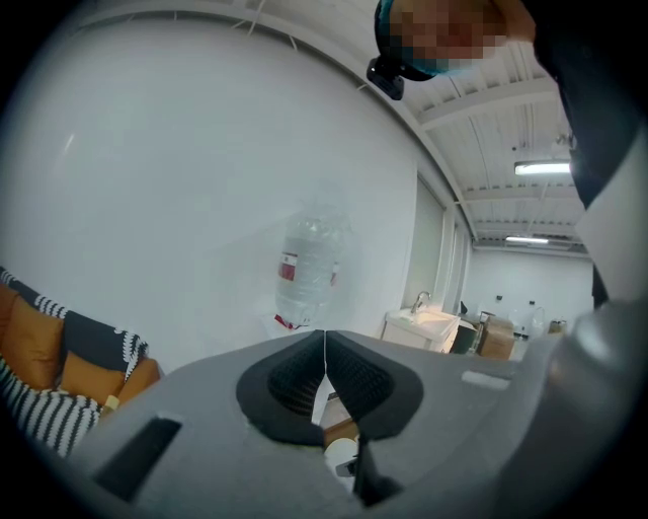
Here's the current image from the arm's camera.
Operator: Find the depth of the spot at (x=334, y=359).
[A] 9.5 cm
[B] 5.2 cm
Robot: A
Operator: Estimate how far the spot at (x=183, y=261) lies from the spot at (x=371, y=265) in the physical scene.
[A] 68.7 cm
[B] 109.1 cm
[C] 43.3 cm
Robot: B
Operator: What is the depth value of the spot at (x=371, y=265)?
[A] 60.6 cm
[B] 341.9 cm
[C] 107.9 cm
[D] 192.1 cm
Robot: C
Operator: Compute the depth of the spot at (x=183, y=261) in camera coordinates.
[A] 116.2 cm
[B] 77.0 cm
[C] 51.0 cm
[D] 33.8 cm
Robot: C
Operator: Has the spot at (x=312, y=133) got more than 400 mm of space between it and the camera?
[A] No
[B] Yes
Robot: B
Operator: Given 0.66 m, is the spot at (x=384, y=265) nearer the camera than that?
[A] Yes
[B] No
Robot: B
